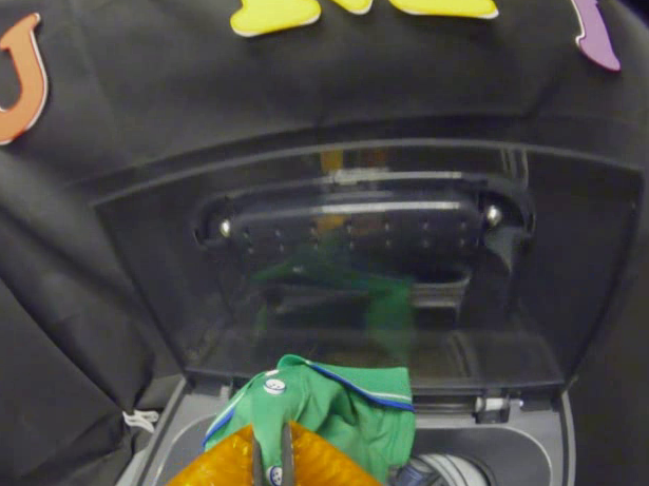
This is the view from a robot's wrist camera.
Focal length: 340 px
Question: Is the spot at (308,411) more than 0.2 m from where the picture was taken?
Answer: no

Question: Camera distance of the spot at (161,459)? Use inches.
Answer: 8.5 in

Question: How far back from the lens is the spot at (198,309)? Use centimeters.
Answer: 24.3 cm

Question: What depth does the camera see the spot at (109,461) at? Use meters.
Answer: 0.554 m

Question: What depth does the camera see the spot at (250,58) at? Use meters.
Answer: 0.392 m

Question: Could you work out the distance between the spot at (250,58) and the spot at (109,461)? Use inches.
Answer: 40.9 in

